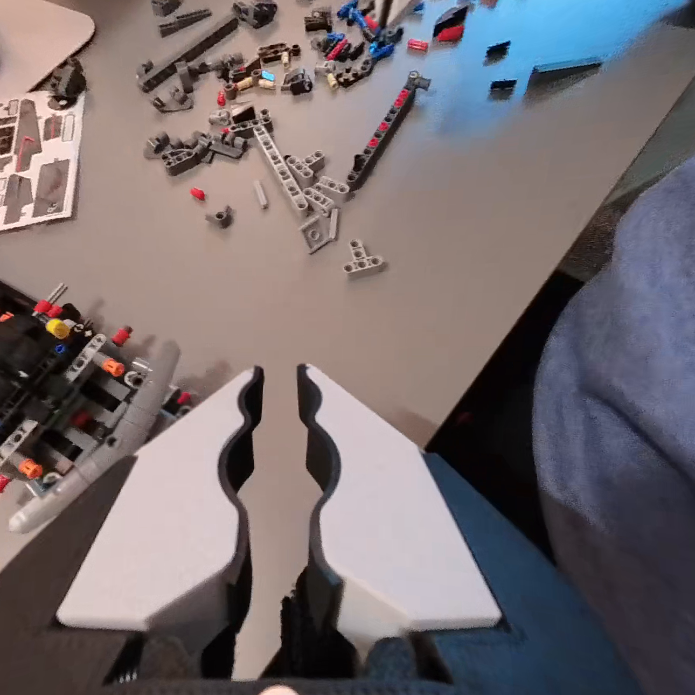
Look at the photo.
Pixel x=689, y=316 and the grey table at x=325, y=324 sit about 158 millimetres from each other.
Between pixel x=442, y=522 and pixel x=610, y=241, the distance is 788 millimetres.
Of pixel x=610, y=241 and the grey table at x=325, y=324, the camera is farther from pixel x=610, y=241.
Pixel x=68, y=542 appears at a camera distance of 63 millimetres.
